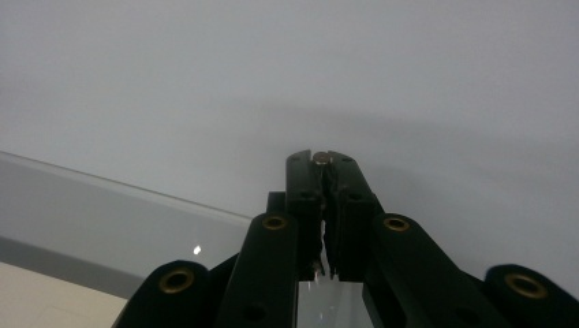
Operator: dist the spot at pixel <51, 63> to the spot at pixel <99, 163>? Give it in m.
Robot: 0.122 meters
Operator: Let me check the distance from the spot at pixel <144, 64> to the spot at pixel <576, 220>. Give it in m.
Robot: 0.270 meters
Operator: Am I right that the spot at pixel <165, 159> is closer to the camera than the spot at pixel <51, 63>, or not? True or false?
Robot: true
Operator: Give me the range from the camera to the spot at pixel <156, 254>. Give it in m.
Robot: 0.156 meters
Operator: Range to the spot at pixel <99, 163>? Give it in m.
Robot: 0.188 meters
